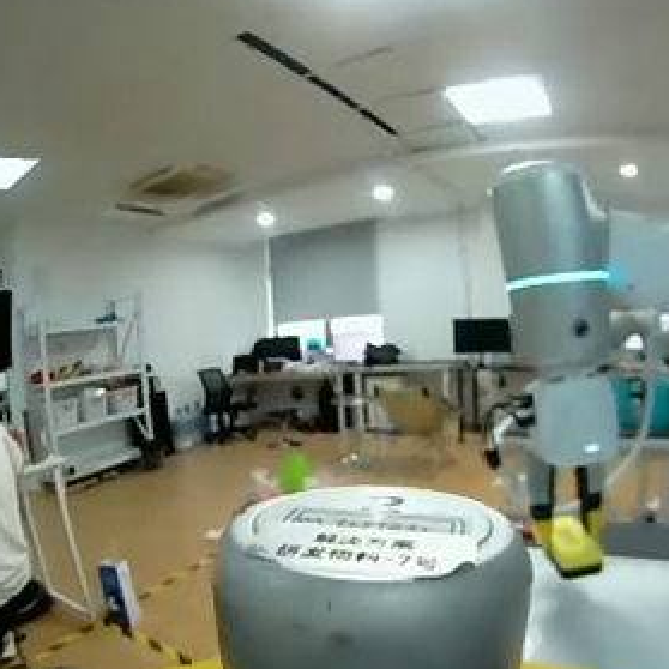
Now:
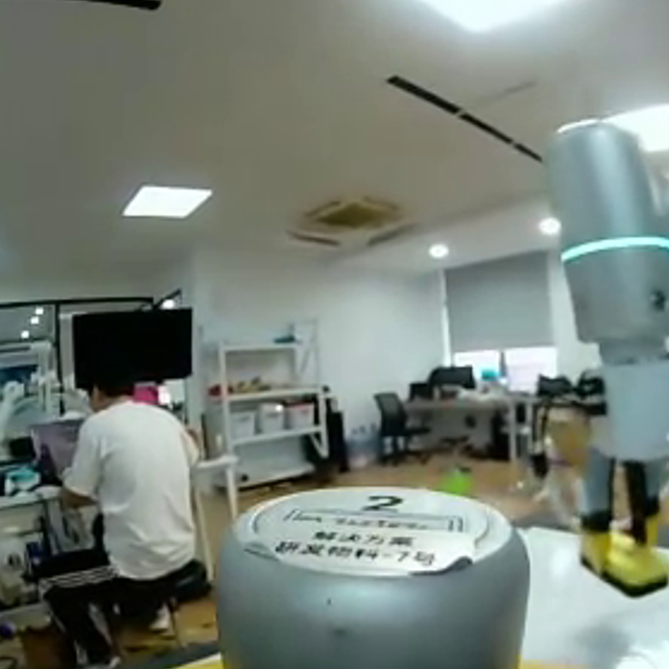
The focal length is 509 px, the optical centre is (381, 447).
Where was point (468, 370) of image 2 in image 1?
[294, 341]
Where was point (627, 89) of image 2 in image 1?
[494, 60]
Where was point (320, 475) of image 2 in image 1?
[146, 461]
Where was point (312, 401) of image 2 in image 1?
[135, 382]
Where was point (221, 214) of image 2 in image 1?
[47, 185]
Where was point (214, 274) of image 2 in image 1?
[35, 251]
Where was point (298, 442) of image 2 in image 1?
[123, 427]
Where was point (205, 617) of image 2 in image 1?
[51, 639]
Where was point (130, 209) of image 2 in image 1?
out of view
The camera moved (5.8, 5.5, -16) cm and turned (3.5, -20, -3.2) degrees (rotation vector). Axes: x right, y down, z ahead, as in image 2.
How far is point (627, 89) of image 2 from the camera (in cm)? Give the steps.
Match in image 1: (494, 60)
Lens distortion: too large to triangulate
Estimated depth ≈ 209.8 cm
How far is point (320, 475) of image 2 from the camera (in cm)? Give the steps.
Match in image 1: (146, 461)
Lens distortion: too large to triangulate
Estimated depth ≈ 539.3 cm
